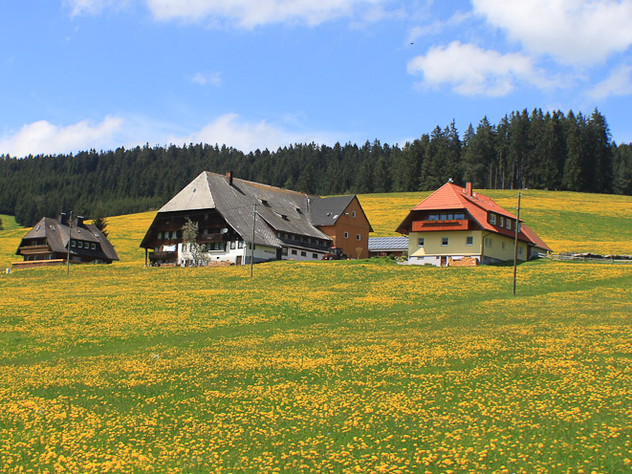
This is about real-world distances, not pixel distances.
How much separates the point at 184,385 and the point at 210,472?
9.43 metres

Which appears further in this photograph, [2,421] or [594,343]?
[594,343]

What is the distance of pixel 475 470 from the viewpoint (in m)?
16.0

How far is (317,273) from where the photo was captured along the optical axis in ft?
202

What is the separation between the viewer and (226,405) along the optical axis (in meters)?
22.3

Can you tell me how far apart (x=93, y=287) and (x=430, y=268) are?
29.7 metres

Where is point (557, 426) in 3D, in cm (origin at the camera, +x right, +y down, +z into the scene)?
(630, 497, 1903)

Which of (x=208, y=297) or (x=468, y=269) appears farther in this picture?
(x=468, y=269)

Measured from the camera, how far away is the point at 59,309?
46114mm

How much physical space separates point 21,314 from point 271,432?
30.1 meters

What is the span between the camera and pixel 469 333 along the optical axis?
114 ft

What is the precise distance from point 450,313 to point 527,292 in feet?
34.8

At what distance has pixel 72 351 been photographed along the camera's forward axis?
33.5 meters

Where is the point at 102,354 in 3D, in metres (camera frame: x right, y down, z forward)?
(-10.05, 5.53, 32.67)

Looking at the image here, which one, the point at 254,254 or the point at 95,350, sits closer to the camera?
the point at 95,350

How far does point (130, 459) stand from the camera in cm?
1692

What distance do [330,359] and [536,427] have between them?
37.0 ft

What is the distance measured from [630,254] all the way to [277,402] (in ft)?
203

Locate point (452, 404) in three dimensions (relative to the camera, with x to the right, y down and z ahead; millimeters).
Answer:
(4082, 5050, 21616)

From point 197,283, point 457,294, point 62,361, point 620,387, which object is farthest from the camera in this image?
point 197,283

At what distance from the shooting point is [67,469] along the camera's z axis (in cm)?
1604

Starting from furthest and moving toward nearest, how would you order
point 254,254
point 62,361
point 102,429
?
1. point 254,254
2. point 62,361
3. point 102,429

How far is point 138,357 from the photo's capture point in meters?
30.8
